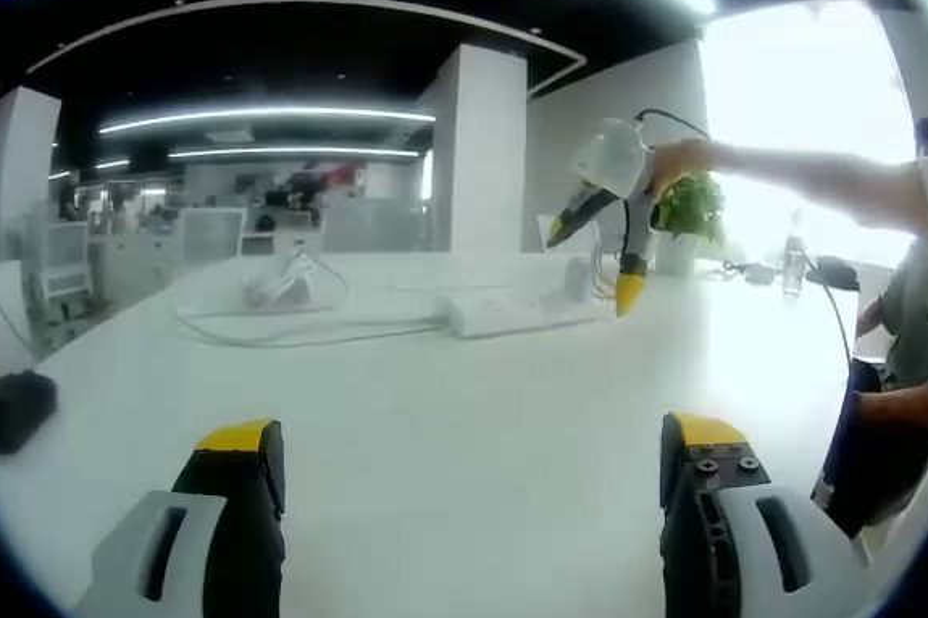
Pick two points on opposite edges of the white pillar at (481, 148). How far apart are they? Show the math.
Actual size: about 81.6 cm
Opposite edges: (435, 147), (525, 150)
Apparent size = sqrt((525 - 435)^2 + (150 - 147)^2) = 90 px
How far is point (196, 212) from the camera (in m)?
1.32
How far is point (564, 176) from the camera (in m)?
2.88
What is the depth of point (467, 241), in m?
2.89
